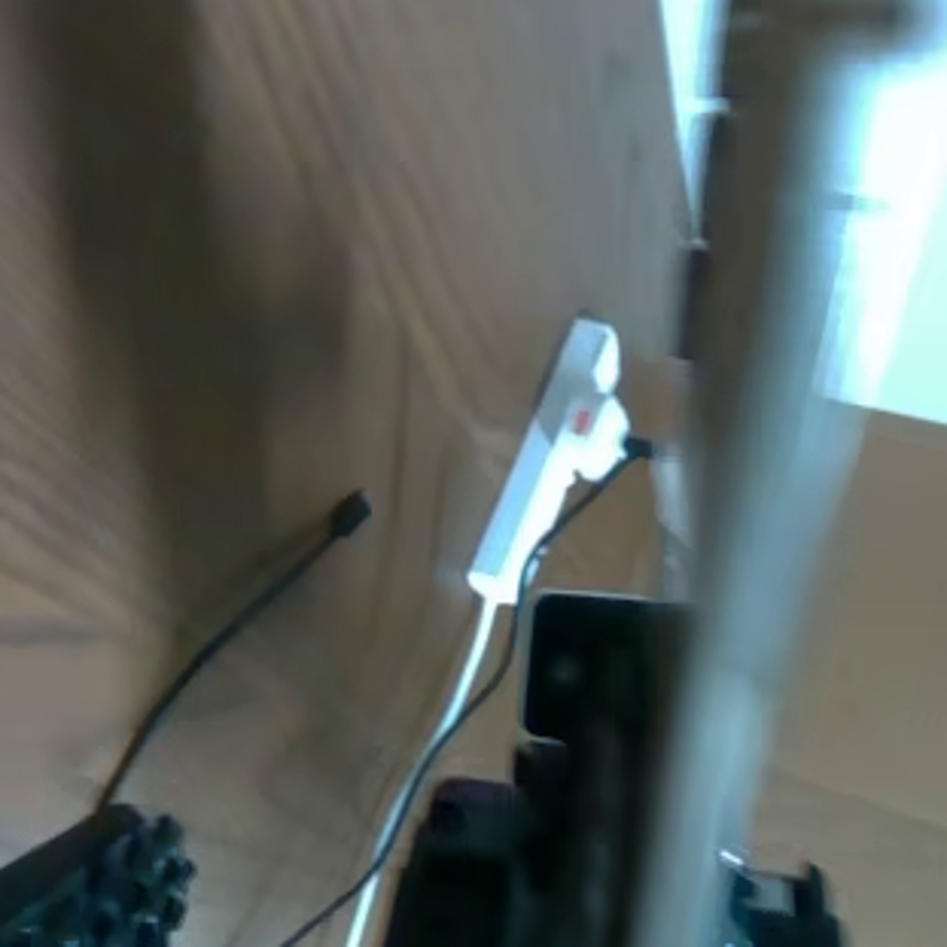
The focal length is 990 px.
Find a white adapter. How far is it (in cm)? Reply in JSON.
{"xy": [577, 433], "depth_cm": 68.0}
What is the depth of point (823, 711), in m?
1.050
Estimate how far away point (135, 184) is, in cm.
30.5
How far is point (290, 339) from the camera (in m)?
0.403
